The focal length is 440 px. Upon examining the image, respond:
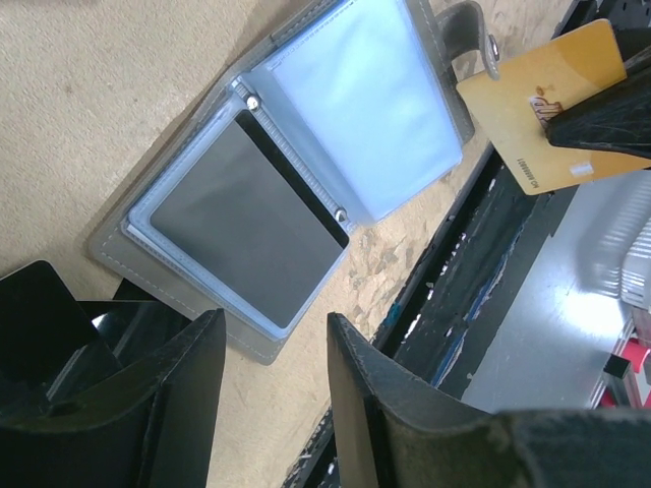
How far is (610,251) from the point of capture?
0.542m

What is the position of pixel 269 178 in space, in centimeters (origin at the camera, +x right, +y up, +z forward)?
(-2.2, 2.6, 17.1)

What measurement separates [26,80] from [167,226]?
0.059 metres

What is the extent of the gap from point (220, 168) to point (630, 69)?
6.15 inches

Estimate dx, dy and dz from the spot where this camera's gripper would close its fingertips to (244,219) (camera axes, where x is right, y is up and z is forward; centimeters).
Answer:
(-1.4, 3.5, 2.1)

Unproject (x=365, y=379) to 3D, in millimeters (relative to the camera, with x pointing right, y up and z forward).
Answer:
(8, -27, 86)

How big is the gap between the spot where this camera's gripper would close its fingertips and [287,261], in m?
0.046

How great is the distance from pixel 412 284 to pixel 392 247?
38 mm

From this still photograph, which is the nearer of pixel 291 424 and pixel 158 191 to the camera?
pixel 158 191

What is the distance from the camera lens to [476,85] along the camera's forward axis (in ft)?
0.609

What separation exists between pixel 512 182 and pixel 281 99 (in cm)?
22.4

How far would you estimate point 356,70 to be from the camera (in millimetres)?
170

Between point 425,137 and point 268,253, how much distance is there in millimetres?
88

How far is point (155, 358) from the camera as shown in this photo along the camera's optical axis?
9.5 cm

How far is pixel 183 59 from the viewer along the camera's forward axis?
148 mm

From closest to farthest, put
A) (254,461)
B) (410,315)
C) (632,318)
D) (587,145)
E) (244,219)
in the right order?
(244,219)
(587,145)
(254,461)
(410,315)
(632,318)

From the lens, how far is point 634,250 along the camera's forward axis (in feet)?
1.887

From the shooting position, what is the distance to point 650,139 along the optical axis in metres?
0.180

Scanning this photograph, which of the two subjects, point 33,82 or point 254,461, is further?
point 254,461

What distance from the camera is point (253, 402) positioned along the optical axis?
0.213 meters

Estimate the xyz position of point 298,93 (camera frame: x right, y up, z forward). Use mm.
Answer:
(-10, 57, 165)

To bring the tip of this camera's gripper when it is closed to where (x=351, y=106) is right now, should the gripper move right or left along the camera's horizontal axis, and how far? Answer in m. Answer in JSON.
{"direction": "right", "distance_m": 0.028}

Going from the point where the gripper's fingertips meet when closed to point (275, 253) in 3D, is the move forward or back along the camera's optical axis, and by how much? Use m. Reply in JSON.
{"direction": "forward", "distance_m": 0.036}

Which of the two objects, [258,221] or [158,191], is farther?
[258,221]

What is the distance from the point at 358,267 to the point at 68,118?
0.516ft

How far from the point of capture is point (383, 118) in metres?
0.185

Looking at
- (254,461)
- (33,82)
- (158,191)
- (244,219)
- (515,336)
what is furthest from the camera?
(515,336)
